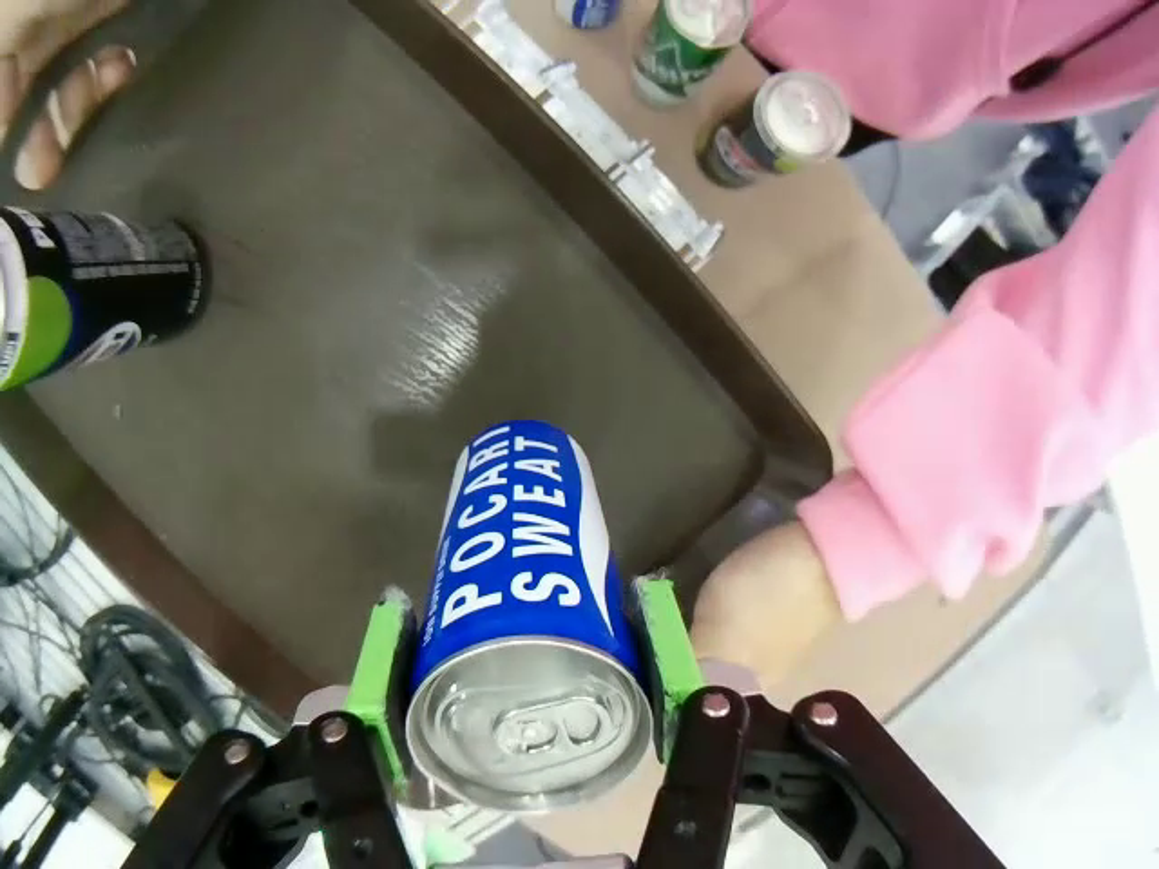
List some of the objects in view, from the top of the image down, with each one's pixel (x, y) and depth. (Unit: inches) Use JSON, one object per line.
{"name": "green can", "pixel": [683, 42], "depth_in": 12.4}
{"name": "dark can", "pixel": [795, 120], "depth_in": 12.5}

